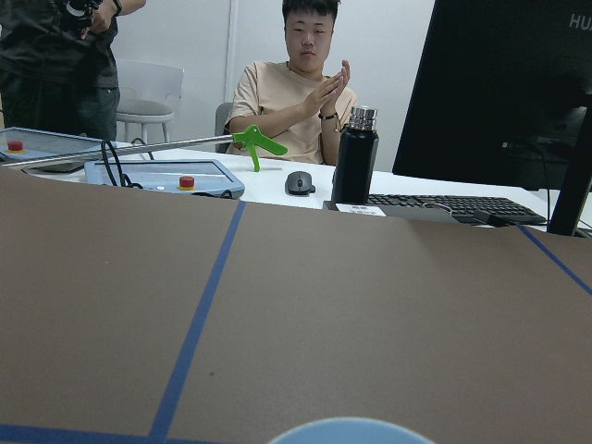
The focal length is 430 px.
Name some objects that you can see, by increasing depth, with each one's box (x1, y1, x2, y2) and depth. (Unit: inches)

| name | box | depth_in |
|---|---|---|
| black computer monitor | [393, 0, 592, 190] | 26.4 |
| black thermos bottle | [331, 106, 378, 204] | 29.7 |
| black keyboard | [368, 194, 547, 225] | 38.1 |
| black computer mouse | [285, 171, 315, 196] | 39.0 |
| green reacher grabber tool | [232, 125, 288, 172] | 43.1 |
| white chair | [215, 102, 233, 154] | 65.3 |
| white chair | [117, 59, 184, 143] | 86.1 |

